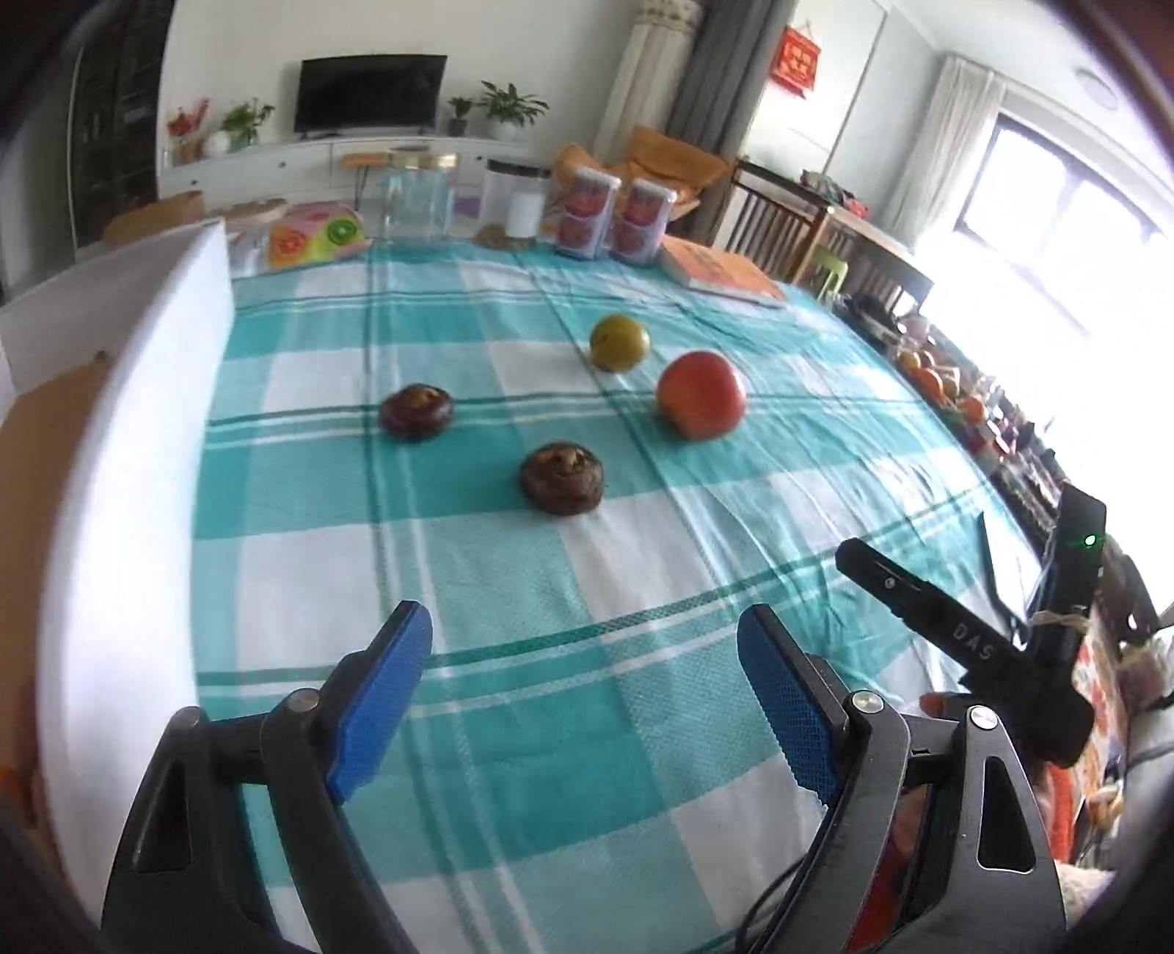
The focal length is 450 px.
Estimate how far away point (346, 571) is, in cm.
20.1
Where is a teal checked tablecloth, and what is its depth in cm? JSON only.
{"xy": [513, 588], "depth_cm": 22.2}
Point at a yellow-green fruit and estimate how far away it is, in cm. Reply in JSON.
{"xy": [619, 343], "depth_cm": 35.0}
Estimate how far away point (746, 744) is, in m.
0.189
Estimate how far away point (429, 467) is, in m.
0.259
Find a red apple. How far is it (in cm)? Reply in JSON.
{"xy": [700, 395], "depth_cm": 30.3}
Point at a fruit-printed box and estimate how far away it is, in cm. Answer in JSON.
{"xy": [312, 233], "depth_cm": 37.8}
